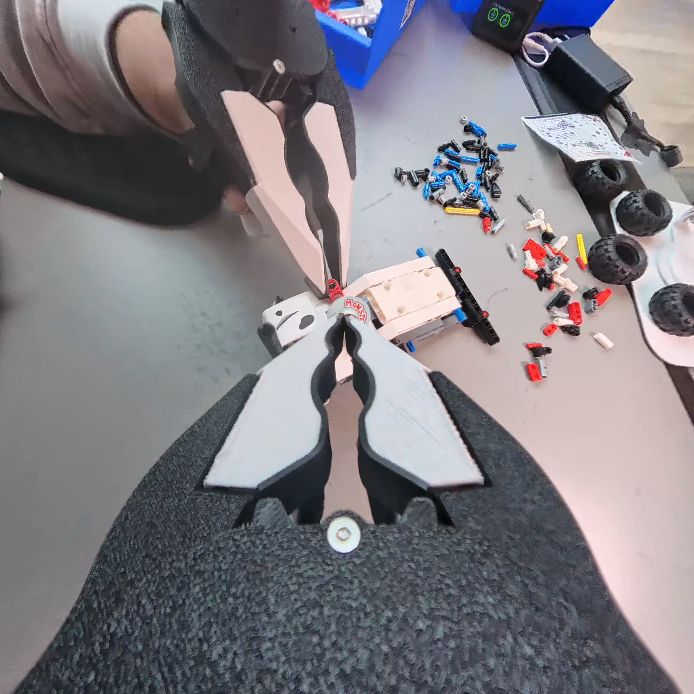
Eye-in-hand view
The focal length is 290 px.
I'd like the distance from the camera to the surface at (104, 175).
23.2 centimetres

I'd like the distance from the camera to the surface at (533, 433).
25.5 centimetres

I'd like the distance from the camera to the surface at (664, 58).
195.9 centimetres

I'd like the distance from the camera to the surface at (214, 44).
12.8 centimetres

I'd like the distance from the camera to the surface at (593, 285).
31.7 centimetres

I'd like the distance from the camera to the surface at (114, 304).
22.2 centimetres

